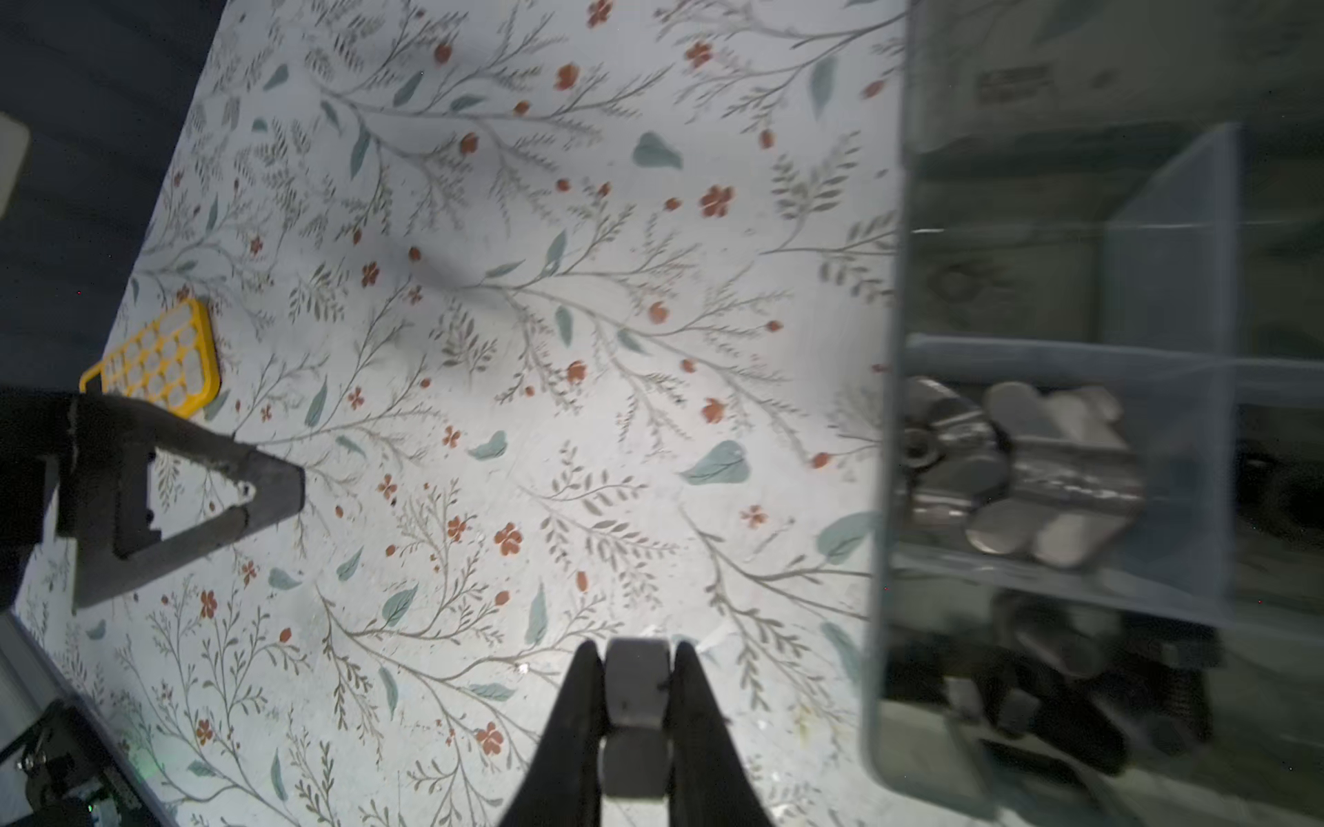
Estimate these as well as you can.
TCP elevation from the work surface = 5 inches.
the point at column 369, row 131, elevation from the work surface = 0 inches.
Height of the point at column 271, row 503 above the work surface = 4 inches.
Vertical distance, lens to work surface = 9 inches.
